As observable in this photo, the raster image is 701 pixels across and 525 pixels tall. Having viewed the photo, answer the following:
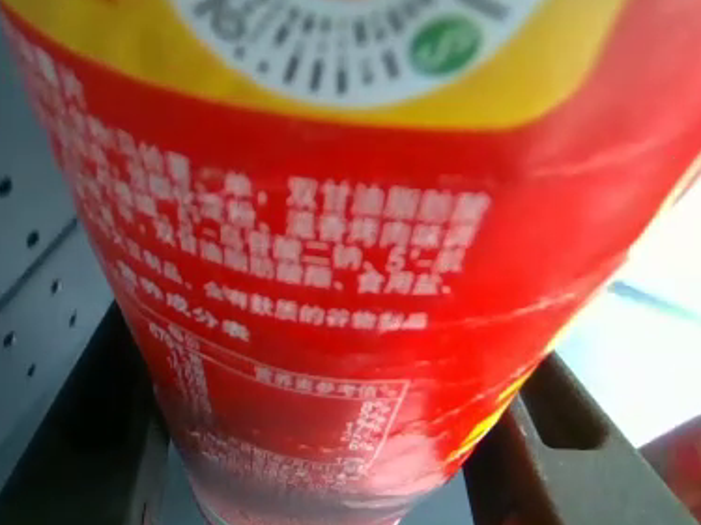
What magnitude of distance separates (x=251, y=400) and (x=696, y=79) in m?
0.046

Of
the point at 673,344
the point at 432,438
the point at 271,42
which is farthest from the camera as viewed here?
the point at 673,344

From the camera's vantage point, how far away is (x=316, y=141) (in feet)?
0.128

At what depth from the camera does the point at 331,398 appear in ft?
0.197

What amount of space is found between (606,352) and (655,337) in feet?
0.066

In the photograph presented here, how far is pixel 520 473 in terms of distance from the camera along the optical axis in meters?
0.081

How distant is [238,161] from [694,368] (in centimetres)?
24.7

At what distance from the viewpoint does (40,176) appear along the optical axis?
17.0 centimetres

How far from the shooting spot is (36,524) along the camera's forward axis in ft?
0.208

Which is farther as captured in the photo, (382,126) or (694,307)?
(694,307)

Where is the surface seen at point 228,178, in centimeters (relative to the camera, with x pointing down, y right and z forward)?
(-0.6, -0.8, 4.2)

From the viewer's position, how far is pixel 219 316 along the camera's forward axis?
0.174 ft

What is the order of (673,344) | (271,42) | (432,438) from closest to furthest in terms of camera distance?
(271,42)
(432,438)
(673,344)

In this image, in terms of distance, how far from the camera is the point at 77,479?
0.069m

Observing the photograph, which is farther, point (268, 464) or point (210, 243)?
point (268, 464)

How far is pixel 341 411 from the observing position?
6.2cm

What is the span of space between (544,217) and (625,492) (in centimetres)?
4.9

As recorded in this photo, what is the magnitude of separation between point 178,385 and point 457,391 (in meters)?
0.030

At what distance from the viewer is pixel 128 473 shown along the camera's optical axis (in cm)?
7.1

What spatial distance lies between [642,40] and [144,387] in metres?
0.072

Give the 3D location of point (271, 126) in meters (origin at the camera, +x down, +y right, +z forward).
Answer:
(-0.008, -0.005, 0.039)

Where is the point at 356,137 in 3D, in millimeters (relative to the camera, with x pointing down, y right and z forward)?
(-8, 0, 39)

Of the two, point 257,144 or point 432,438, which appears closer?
point 257,144
